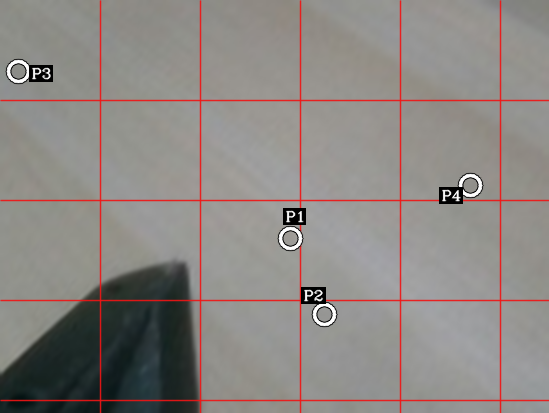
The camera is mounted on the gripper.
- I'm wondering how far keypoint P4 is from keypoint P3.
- Around 13.6 centimetres
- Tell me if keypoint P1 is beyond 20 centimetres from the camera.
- No
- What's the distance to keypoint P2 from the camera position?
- Around 15.6 centimetres
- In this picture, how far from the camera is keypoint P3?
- Around 22.4 centimetres
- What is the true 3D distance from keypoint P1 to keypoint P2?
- Around 2.2 centimetres
